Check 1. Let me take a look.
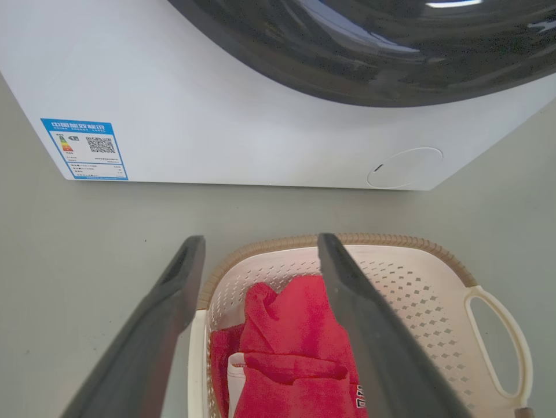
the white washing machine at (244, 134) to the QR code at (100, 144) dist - 6.5 in
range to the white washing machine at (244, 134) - 13.0 in
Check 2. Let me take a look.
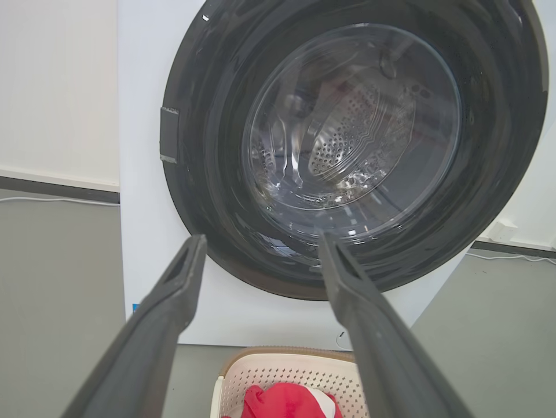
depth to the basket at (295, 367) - 19.2 in
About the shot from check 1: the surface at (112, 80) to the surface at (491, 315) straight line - 24.2 in
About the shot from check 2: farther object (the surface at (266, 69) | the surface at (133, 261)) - the surface at (133, 261)
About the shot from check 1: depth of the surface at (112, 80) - 9.4 in
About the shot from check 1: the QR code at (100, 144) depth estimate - 12.1 in
